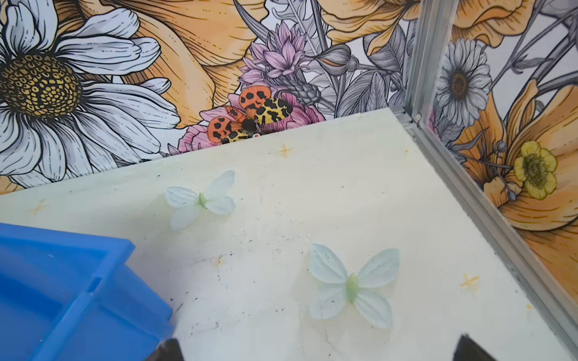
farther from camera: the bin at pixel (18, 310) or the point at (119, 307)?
The bin at pixel (18, 310).
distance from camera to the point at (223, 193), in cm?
40 centimeters.
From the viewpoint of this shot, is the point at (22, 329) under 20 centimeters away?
No.
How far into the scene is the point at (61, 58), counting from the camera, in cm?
40 centimeters.
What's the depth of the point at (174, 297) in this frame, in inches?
12 inches.
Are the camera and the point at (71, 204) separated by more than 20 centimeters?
Yes.
